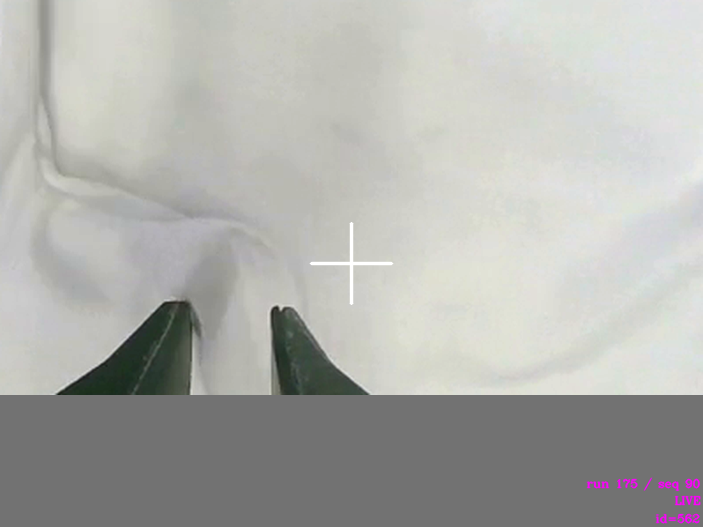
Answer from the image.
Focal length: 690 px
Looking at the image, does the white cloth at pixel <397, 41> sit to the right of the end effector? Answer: Yes
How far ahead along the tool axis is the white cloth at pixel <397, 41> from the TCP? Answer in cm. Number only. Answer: 6.2
